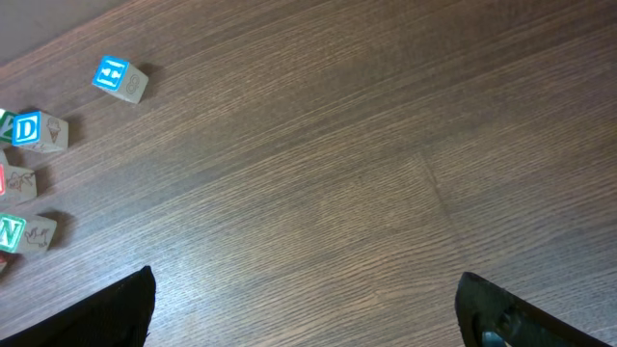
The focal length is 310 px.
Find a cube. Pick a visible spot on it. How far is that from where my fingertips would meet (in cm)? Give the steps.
Where the fingertips would meet: pixel (304, 287), depth ≈ 9.5 cm
Cube: pixel (120, 80), depth ≈ 28.6 cm
Ahead = object depth − fingertip depth = 28.6 − 9.5 = 19.1 cm
Right of the fingertips ≈ -17.0 cm
Down from the fingertips ≈ -12.0 cm
Straight-line distance = √(ahead² + right² + down²) = √(19.1² + (-17.0)² + (-12.0)²) = 28.2 cm
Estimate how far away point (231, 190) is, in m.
0.280
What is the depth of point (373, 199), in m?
0.260
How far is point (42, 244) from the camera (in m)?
0.290
